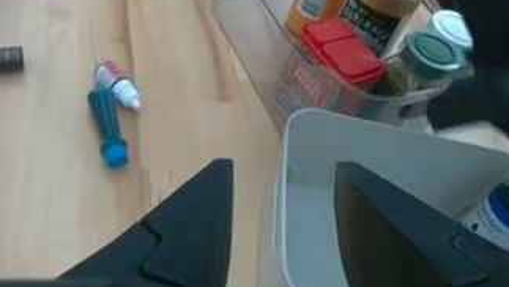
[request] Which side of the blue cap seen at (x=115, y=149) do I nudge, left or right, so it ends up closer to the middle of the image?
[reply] left
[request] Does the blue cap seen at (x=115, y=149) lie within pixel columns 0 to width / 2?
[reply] yes
